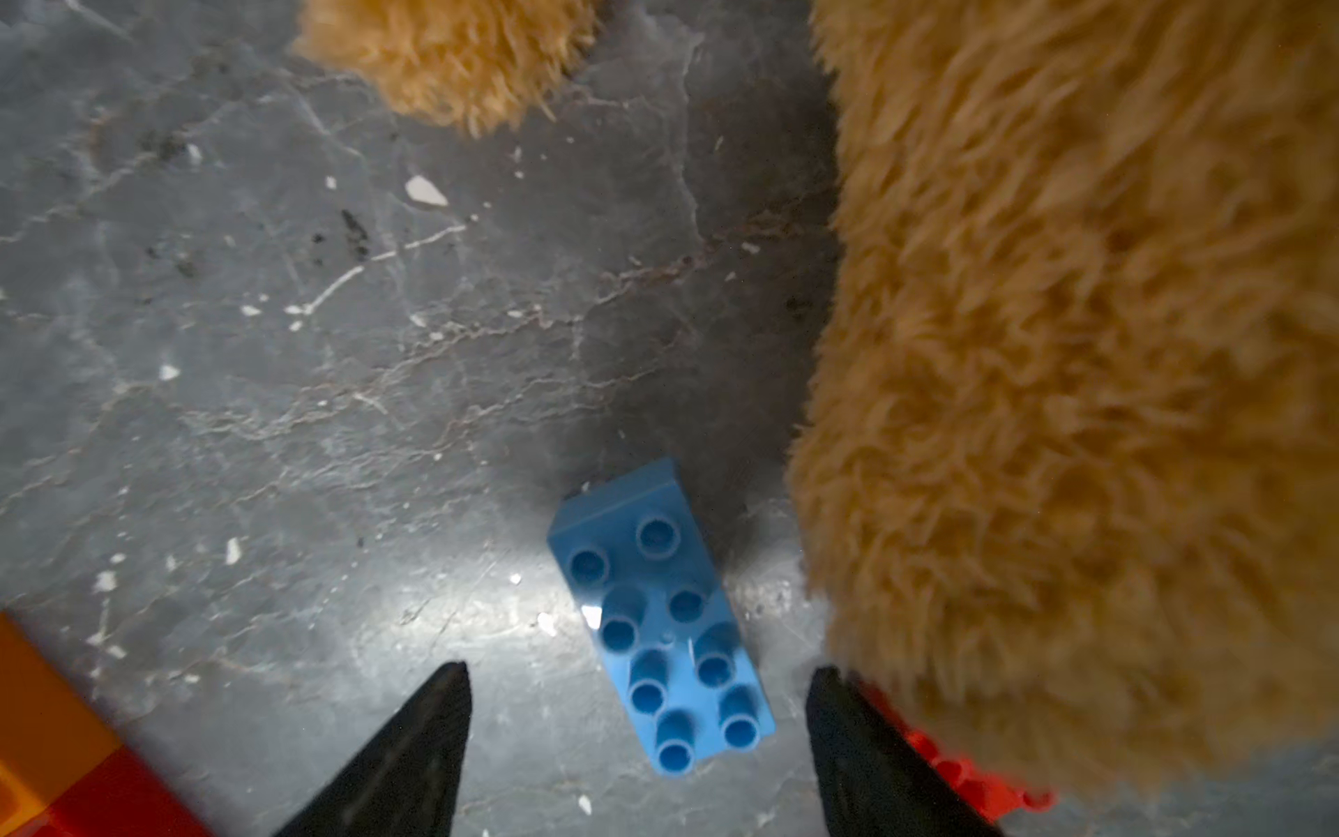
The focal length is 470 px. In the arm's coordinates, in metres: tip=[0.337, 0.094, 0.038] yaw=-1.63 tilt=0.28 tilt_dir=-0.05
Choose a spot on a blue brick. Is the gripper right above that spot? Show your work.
Blue brick: pixel (662, 623)
Going straight down, the gripper lands at: (650, 658)
Offset right in the image: about 0.003 m
Offset up in the image: about 0.008 m
Image right, in the arm's axes = (cos(yaw), sin(yaw)) = (cos(-1.63), sin(-1.63)) = (-0.059, -0.998)
Image up, in the arm's axes = (-sin(yaw), cos(yaw)) = (0.998, -0.059)
Move = offset right * image right + offset up * image up = 0.003 * (-0.059, -0.998) + 0.008 * (0.998, -0.059) = (0.008, -0.003) m
New position = tip + move = (0.337, 0.094) + (0.008, -0.003) = (0.345, 0.091) m
Length of the move = sqrt(0.008^2 + (-0.003)^2) = 0.009 m
Lined up (within 0.02 m)? 0.009 < 0.02, so yes
